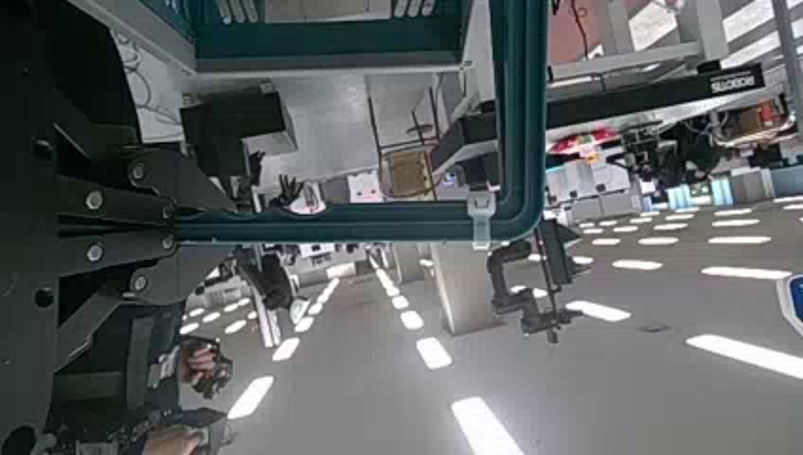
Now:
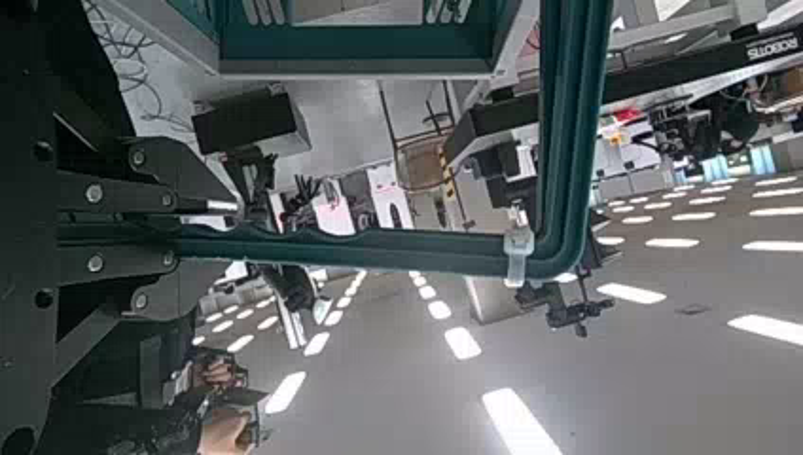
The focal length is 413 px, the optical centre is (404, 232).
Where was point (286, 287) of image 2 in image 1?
[265, 284]
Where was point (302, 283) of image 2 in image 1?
[280, 282]
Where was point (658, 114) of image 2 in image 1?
[630, 137]
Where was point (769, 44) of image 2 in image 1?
[730, 80]
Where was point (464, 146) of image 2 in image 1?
[452, 154]
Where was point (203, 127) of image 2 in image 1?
[191, 121]
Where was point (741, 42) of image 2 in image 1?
[706, 76]
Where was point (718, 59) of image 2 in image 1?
[686, 90]
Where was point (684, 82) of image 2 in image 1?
[655, 108]
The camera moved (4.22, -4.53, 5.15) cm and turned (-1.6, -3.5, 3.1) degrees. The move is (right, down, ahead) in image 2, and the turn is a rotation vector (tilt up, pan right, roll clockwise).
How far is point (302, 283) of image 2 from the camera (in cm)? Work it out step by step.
Match in image 1: (280, 282)
Lens distortion: small
Without the rotation = (280, 282) rotated by (1.6, 3.5, -3.1) degrees = (310, 275)
Parallax in x = 310 - 302 = 8 px, too small to triangulate
Depth ≈ 245.5 cm
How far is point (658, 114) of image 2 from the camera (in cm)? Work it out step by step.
Match in image 1: (630, 137)
Lens distortion: small
Without the rotation = (630, 137) rotated by (1.6, 3.5, -3.1) degrees = (660, 108)
Parallax in y = 108 - 114 = -6 px, too small to triangulate
Depth ≈ 180.3 cm
